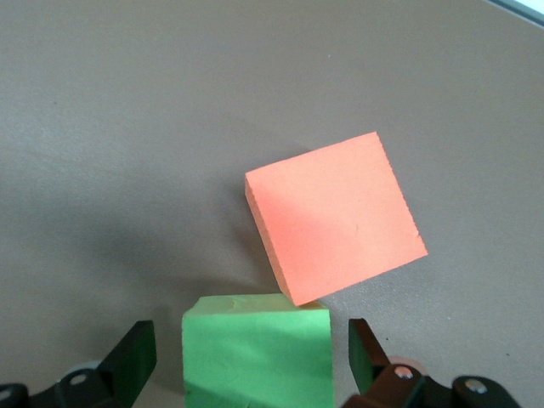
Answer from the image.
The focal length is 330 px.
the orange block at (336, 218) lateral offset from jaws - 3.7 centimetres right
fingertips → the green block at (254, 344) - 3.5 centimetres
